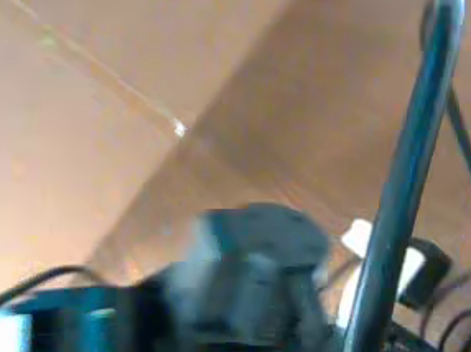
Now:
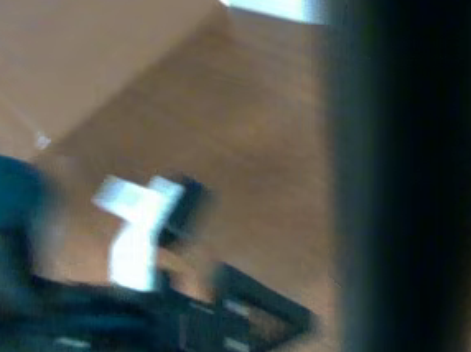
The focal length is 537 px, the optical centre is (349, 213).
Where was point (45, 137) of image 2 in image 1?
[181, 124]
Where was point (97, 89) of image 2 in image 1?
[220, 66]
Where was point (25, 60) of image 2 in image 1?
[149, 52]
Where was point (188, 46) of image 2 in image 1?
[300, 1]
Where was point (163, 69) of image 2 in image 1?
[279, 32]
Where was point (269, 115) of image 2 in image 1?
[400, 62]
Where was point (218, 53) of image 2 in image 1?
[332, 1]
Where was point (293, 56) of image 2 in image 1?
out of view
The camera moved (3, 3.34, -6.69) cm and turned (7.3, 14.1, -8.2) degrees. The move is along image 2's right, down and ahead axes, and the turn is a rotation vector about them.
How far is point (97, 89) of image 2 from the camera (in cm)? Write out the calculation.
Match in image 1: (220, 66)
Lens distortion: small
Without the rotation = (220, 66) rotated by (-7.3, -14.1, 8.2) degrees = (95, 100)
Parallax in y = 100 - 89 = 11 px
Pixels from centre = 100 - 213 = -113 px
Depth = (focal length · move down - pixels from centre · move ahead) / parallax = (537 · 3.34 - (-113) · (-6.69)) / 11 = (1793.58 - 755.97) / 11 = 1037.61 / 11 = 94.3 cm
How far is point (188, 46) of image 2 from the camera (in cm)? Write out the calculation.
Match in image 1: (300, 1)
Lens distortion: small
Without the rotation = (300, 1) rotated by (-7.3, -14.1, 8.2) degrees = (193, 55)
Parallax in y = 55 - 46 = 9 px, too small to triangulate
Depth by eye ≈ 98.2 cm
